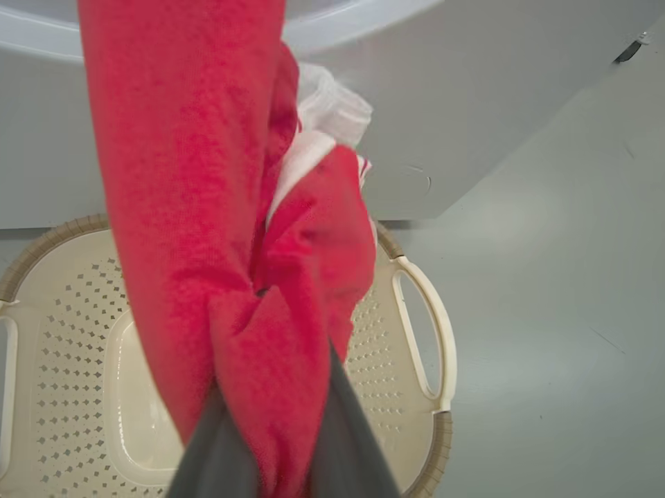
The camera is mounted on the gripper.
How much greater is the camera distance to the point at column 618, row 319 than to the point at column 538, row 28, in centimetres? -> About 28.2 cm further away.
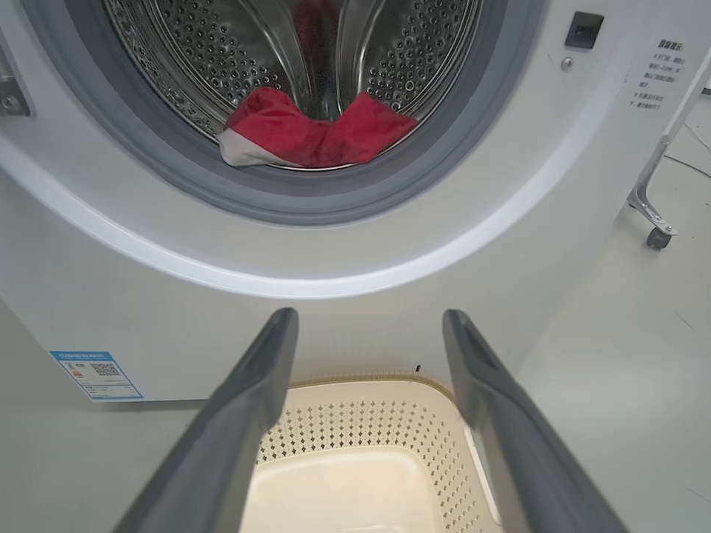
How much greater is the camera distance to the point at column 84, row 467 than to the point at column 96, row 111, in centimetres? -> About 16.6 cm further away.
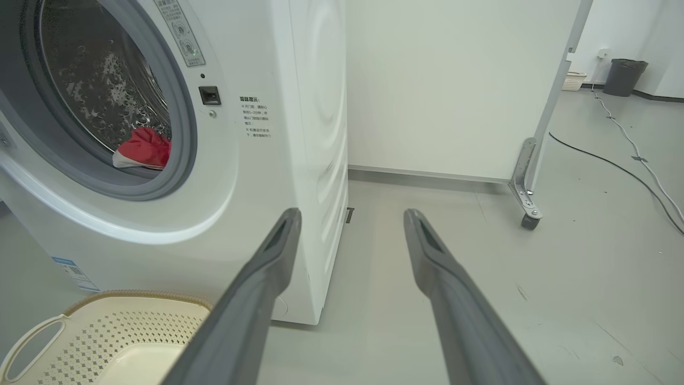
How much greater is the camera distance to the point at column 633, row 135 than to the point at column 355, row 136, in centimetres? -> About 47.3 cm further away.
